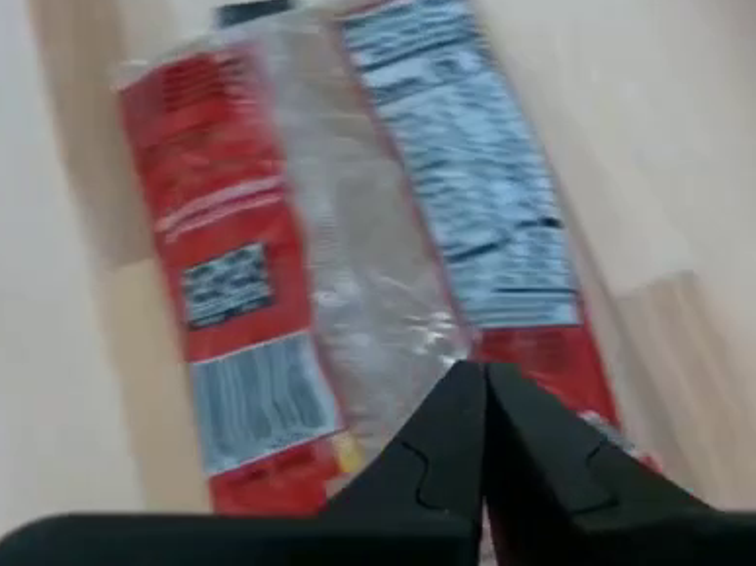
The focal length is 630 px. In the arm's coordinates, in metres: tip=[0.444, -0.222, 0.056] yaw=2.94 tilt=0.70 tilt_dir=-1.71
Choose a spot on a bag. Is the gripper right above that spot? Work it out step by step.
Bag: pixel (372, 412)
Spot straight below the gripper: (474, 420)
Gap right in the image ≈ -0.026 m
Gap up in the image ≈ 0.001 m
Image right, in the arm's axes = (cos(yaw), sin(yaw)) = (cos(2.94), sin(2.94)) = (-0.980, 0.200)
Image up, in the arm's axes = (-sin(yaw), cos(yaw)) = (-0.200, -0.980)
Move = gap right × image right + gap up × image up = -0.026 × (-0.980, 0.200) + 0.001 × (-0.200, -0.980) = (0.025, -0.006) m
Target = tip + move = (0.444, -0.222) + (0.025, -0.006) = (0.469, -0.228) m
Distance to move = √(0.025² + (-0.006)²) = 0.026 m
Lined up (within 0.02 m)? 0.026 ≥ 0.02, so no
